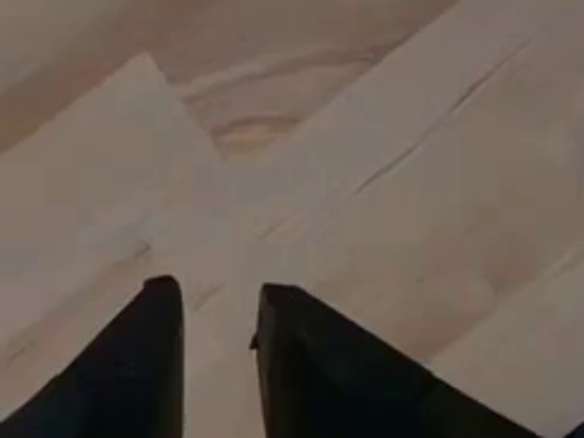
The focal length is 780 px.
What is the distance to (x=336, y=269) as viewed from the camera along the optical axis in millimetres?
257

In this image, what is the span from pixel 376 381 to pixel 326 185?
0.577ft

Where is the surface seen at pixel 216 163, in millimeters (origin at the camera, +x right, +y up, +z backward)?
(-24, 17, -238)

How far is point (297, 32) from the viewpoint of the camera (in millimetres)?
239

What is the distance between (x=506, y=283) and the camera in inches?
10.97

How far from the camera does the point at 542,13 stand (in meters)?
0.264

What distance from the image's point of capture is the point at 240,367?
253mm

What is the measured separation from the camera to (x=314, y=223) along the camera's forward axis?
25.2 cm

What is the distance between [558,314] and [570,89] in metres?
0.077

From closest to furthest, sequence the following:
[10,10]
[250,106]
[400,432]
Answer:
[400,432] → [10,10] → [250,106]

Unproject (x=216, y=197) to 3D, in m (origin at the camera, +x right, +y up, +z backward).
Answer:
(-0.024, 0.007, -0.240)

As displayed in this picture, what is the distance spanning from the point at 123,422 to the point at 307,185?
7.35 inches

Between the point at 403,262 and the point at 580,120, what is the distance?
76 mm

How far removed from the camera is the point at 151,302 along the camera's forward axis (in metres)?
0.096

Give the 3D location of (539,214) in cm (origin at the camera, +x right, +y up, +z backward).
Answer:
(8.1, 0.2, -27.8)

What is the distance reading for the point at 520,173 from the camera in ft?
0.894

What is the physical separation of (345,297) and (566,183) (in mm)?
85

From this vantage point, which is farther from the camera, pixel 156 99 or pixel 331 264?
pixel 331 264

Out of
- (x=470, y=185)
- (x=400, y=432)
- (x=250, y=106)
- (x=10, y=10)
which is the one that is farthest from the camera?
(x=470, y=185)

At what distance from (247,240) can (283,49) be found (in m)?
0.060

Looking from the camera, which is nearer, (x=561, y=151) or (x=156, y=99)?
(x=156, y=99)

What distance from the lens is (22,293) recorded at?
0.738 ft
